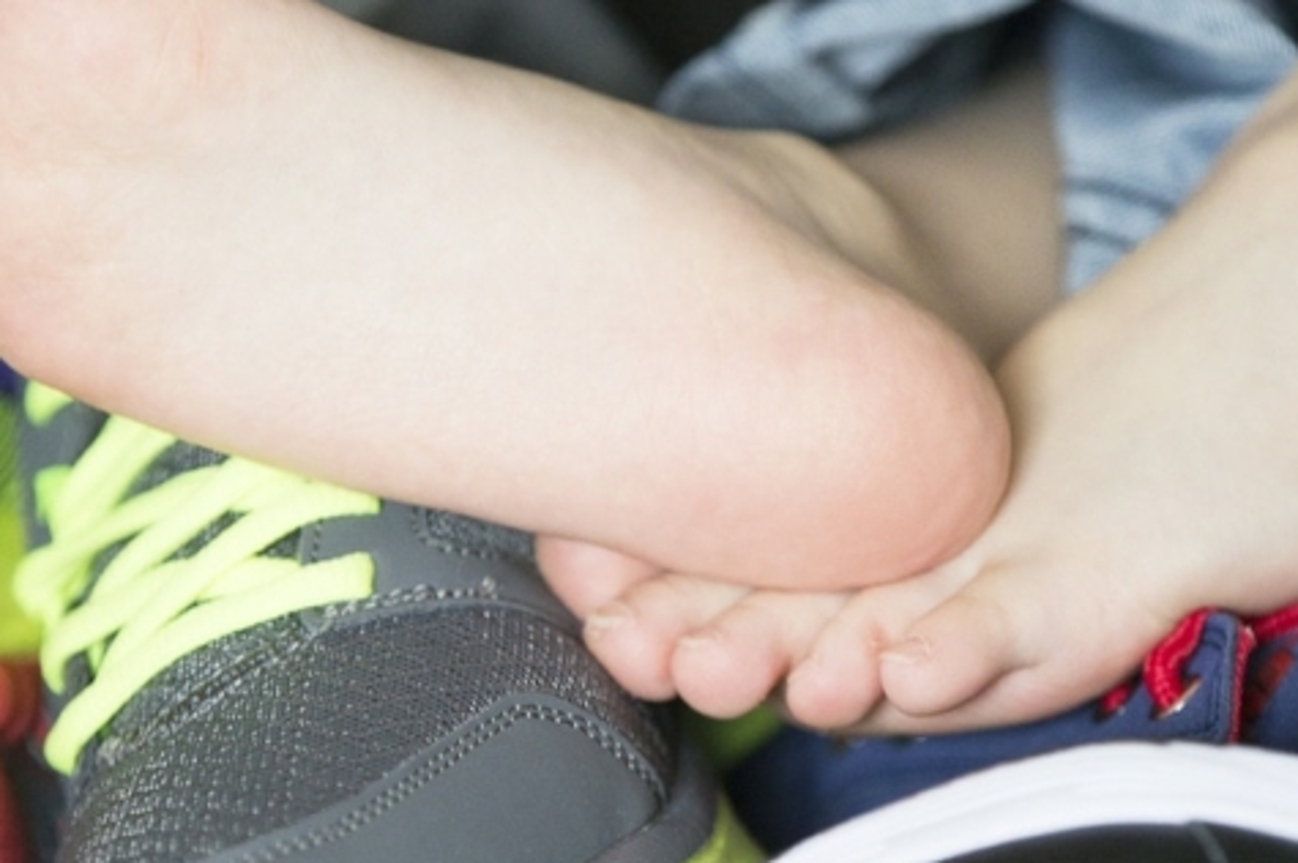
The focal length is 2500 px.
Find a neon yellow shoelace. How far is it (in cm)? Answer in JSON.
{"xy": [165, 563], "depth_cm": 41.9}
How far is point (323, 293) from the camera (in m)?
0.374
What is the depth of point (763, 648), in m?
0.395
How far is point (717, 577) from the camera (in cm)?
40.3
